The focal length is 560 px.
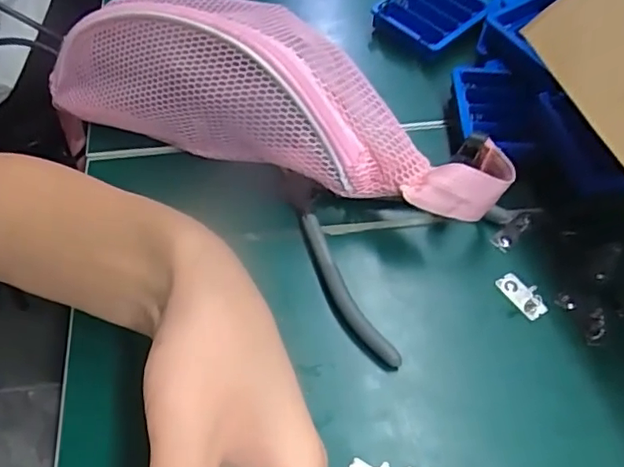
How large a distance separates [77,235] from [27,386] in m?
0.199

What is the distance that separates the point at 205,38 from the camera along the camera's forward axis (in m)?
0.323

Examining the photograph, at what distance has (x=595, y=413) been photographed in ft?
1.000

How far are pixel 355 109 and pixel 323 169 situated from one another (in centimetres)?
3.8

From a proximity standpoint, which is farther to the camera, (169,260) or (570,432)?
(570,432)

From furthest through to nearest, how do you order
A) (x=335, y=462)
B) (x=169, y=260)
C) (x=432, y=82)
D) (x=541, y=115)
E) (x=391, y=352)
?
1. (x=432, y=82)
2. (x=541, y=115)
3. (x=391, y=352)
4. (x=335, y=462)
5. (x=169, y=260)

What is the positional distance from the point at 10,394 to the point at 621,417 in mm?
403

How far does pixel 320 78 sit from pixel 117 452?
9.31 inches

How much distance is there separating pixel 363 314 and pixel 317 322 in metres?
0.026

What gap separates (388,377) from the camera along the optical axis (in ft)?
1.004

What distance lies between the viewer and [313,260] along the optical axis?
33.9cm

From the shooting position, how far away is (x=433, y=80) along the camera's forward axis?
0.426 m

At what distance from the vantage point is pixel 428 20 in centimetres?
44.4

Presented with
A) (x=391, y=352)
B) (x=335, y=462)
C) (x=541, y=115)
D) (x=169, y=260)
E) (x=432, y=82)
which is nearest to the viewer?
(x=169, y=260)

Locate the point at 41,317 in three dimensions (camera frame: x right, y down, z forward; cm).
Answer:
(-60.6, 18.7, 116.8)

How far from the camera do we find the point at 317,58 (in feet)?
1.098

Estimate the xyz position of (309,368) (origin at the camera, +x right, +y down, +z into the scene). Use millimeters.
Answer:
(-2, 75, 306)

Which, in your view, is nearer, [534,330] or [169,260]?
[169,260]

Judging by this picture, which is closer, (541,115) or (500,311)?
(500,311)

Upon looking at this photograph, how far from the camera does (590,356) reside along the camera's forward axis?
321mm

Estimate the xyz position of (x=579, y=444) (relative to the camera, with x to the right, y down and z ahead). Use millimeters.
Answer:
(133, 107, 296)

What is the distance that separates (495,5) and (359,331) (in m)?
0.263

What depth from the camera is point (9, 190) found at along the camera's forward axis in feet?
1.006
